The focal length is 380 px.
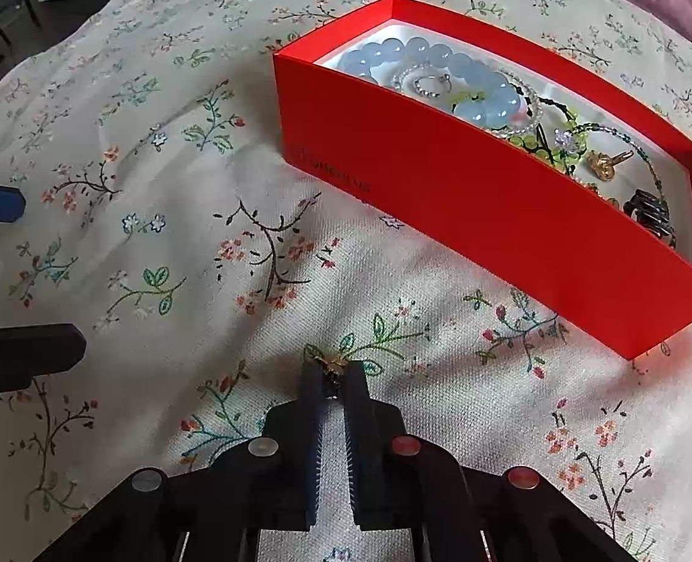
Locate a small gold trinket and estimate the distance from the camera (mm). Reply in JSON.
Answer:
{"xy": [333, 365], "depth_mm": 124}

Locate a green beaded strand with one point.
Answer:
[534, 138]

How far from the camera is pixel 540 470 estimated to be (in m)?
0.103

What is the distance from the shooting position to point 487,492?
68mm

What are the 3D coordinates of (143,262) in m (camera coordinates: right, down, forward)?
(-0.083, -0.008, 0.141)

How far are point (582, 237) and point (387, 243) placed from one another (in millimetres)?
71

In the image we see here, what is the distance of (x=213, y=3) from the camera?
0.259 m

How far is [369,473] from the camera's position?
0.073 metres

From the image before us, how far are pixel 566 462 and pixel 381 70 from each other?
0.561 feet

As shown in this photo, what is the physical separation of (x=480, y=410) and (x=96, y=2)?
0.915 meters

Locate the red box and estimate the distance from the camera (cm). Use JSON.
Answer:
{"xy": [486, 208], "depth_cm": 11.8}

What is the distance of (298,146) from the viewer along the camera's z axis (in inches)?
6.03

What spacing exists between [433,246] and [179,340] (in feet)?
0.333

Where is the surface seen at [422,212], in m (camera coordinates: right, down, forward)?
(0.029, -0.026, 0.139)

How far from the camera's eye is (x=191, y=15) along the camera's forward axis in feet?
0.827

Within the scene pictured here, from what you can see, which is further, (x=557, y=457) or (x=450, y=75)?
(x=450, y=75)

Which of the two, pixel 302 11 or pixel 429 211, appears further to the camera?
pixel 302 11

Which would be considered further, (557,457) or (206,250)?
(206,250)

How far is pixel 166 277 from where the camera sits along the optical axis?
138 mm

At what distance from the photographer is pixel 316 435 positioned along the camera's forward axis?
85 millimetres
